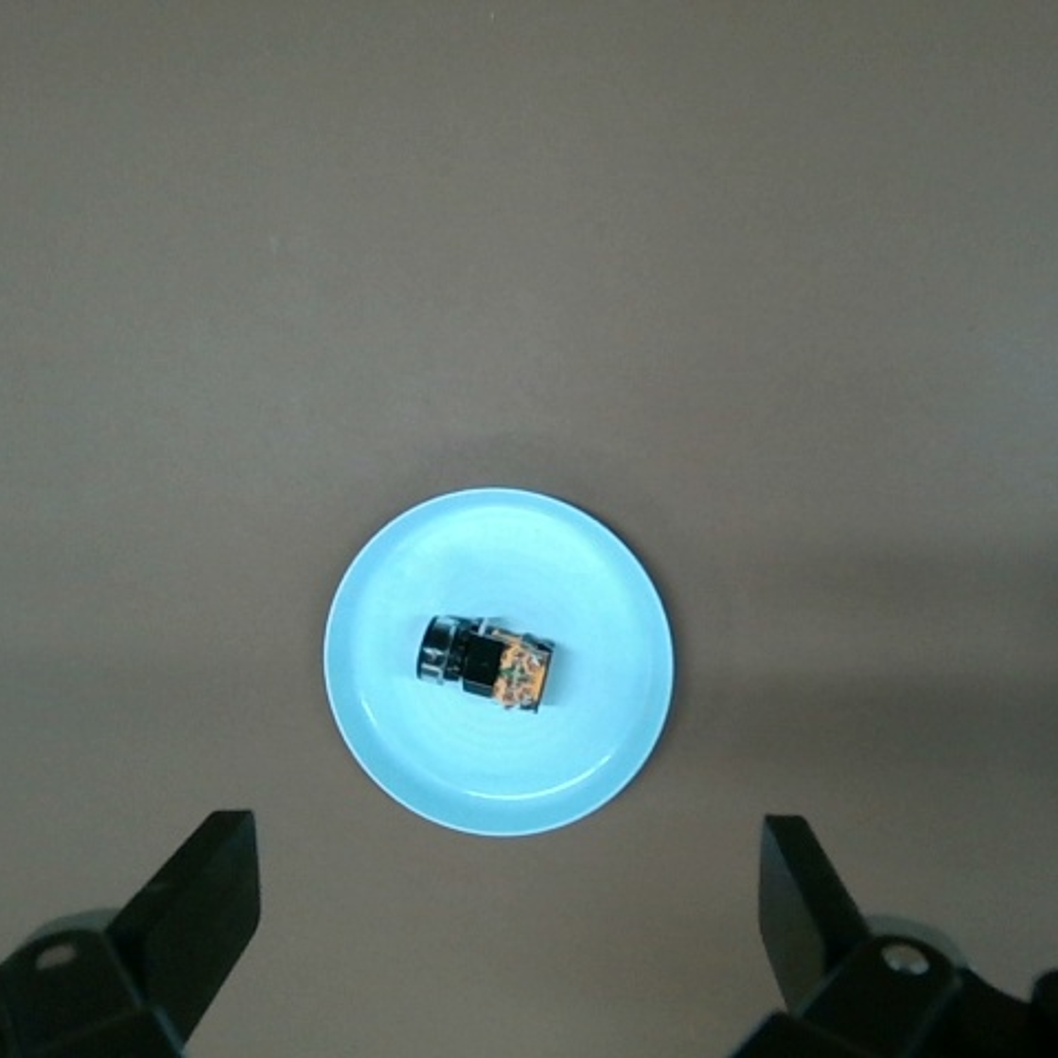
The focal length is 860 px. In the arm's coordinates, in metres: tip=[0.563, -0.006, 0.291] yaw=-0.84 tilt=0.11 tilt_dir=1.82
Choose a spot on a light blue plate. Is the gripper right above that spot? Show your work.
Light blue plate: at (523, 560)
Going straight down, the gripper lands at: (599, 634)
Gap right in the image: about -0.040 m
Gap up in the image: about 0.040 m
Image right, in the arm's axes = (cos(yaw), sin(yaw)) = (cos(-0.84), sin(-0.84)) = (0.667, -0.745)
Image up, in the arm's axes = (-sin(yaw), cos(yaw)) = (0.745, 0.667)
Move = gap right * image right + gap up * image up = -0.040 * (0.667, -0.745) + 0.040 * (0.745, 0.667) = (0.003, 0.056) m
New position = tip + move = (0.563, -0.006) + (0.003, 0.056) = (0.566, 0.050) m
Distance to move = sqrt(0.003^2 + 0.056^2) = 0.056 m
Lined up (within 0.02 m)? 0.056 >= 0.02, so no
